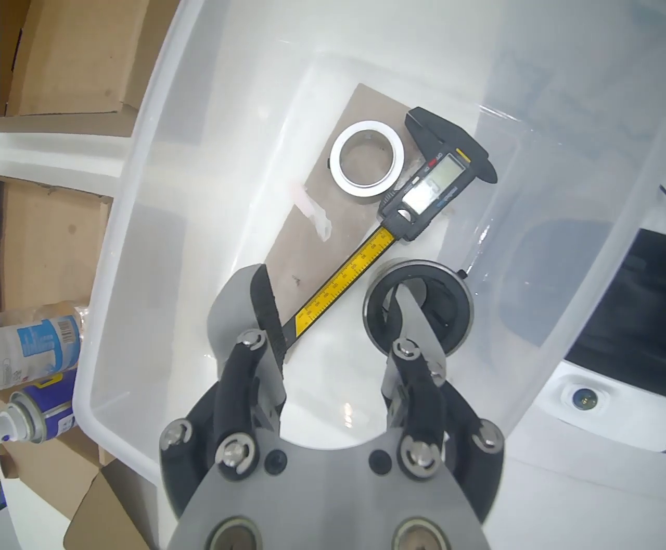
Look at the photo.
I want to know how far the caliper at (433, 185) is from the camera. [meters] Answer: 0.161 m
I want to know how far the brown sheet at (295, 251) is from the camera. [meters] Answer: 0.199 m
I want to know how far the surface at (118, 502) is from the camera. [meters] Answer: 0.212 m
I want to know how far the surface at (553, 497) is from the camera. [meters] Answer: 0.689 m
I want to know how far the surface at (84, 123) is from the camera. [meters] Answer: 0.185 m
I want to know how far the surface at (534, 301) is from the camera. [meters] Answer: 0.168 m
